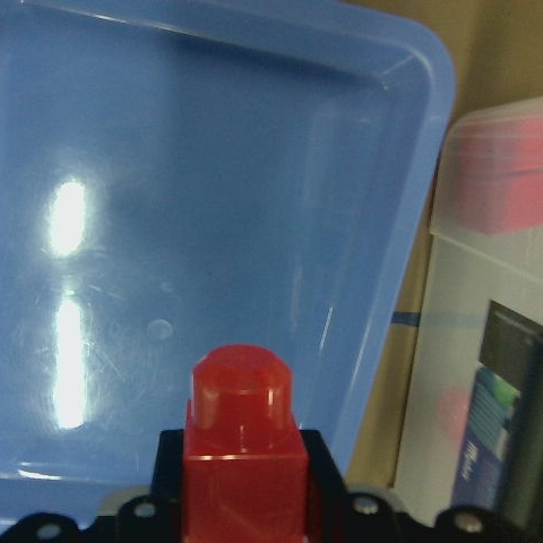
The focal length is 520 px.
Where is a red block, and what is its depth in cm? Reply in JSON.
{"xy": [241, 441], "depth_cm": 13.8}
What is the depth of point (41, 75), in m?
0.283
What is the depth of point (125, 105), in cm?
29.2
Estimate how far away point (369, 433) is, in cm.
37.6
